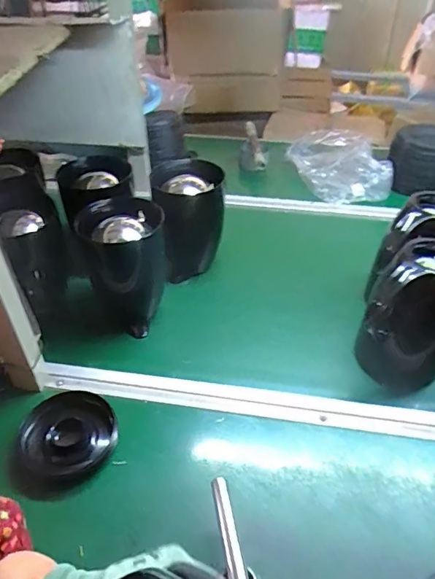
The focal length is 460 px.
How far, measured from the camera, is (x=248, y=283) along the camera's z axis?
85.2cm

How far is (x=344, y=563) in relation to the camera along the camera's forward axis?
497 mm

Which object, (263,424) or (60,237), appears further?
(60,237)

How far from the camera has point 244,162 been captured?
1.23 m

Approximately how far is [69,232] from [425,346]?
1.811 feet

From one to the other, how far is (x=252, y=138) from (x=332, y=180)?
0.750 feet

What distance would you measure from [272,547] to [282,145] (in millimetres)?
972

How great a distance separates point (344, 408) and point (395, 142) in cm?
73.9

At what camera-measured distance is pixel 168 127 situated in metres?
1.06

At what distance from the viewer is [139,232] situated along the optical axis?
707mm

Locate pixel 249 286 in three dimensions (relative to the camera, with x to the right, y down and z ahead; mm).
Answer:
(60, -5, 848)

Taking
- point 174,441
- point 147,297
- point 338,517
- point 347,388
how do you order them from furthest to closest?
point 147,297 > point 347,388 > point 174,441 > point 338,517

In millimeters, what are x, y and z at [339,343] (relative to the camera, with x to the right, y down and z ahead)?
(192, 86, 719)

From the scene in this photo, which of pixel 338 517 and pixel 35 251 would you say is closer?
pixel 338 517

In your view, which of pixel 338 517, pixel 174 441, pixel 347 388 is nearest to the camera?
pixel 338 517

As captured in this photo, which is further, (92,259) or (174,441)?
(92,259)

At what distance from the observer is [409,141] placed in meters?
1.08

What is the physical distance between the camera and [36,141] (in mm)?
1073

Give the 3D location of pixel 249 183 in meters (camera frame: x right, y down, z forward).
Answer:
(0.090, -0.296, 1.272)

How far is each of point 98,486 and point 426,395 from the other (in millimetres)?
475

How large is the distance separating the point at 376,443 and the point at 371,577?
6.39 inches

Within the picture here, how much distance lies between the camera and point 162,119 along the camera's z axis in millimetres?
1068

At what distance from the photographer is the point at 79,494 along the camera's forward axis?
21.63 inches
